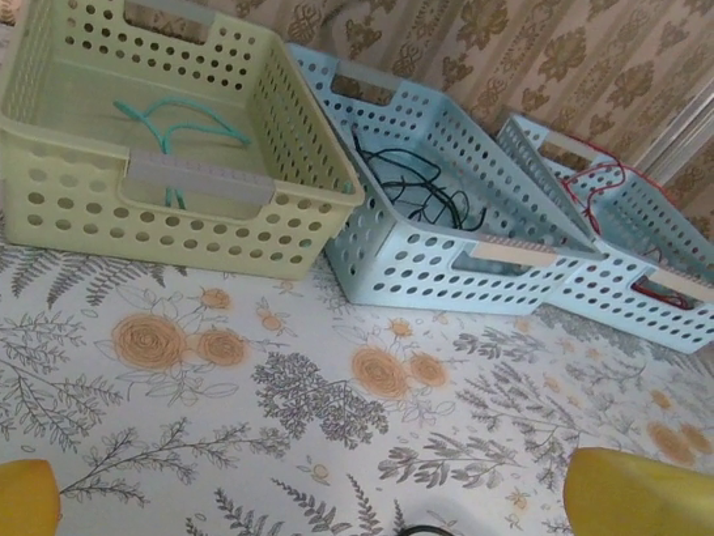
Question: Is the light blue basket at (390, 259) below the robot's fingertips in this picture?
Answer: No.

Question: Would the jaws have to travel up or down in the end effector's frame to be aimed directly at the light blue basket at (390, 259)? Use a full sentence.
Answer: In the gripper frame, pointing straight at the light blue basket at (390, 259) requires the gripper to move down.

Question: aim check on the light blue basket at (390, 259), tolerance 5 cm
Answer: No.

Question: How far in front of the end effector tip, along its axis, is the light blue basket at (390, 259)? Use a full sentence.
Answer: The fingertips would draw level with the light blue basket at (390, 259) after a forward move of 24.7 cm.

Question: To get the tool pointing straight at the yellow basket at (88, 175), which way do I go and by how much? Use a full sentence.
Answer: In the plane at right angles to the fingers, the tool must move to align with the yellow basket at (88, 175) by 11.2 cm to the left and 1.2 cm up.

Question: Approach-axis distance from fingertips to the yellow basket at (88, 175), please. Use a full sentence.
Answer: Along the tool axis, the yellow basket at (88, 175) sits beyond the tool tip by 19.3 cm.

